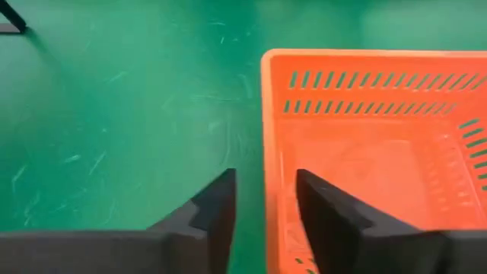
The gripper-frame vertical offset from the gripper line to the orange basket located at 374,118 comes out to 14 mm up.
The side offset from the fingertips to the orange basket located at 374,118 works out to 73 mm right.
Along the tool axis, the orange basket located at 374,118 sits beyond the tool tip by 57 mm.
